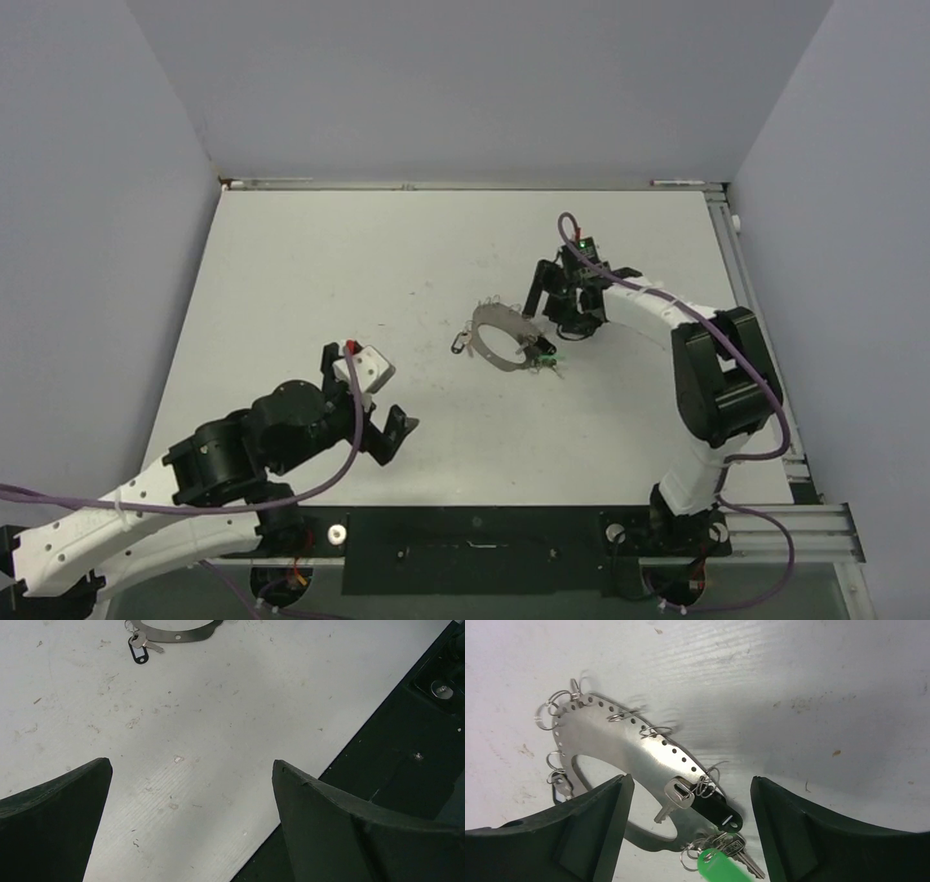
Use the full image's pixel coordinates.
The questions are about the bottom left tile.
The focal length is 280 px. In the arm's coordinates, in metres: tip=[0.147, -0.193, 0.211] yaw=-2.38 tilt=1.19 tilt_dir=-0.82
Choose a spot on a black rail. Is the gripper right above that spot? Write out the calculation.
Black rail: at (433, 704)
Where the gripper would land: (193, 795)
Error right in the picture ≈ 0.332 m
Error up in the picture ≈ 0.122 m
Picture right, in the arm's axes = (cos(yaw), sin(yaw)) = (cos(-2.38), sin(-2.38)) = (-0.724, -0.690)
Picture up, in the arm's axes = (-sin(yaw), cos(yaw)) = (0.690, -0.724)
Move = error right × picture right + error up × picture up = 0.332 × (-0.724, -0.690) + 0.122 × (0.690, -0.724) = (-0.156, -0.317) m
New position = tip + move = (0.147, -0.193) + (-0.156, -0.317) = (-0.009, -0.510) m
Distance to move = √((-0.156)² + (-0.317)²) = 0.353 m
Lined up (within 0.02 m)? 0.353 ≥ 0.02, so no
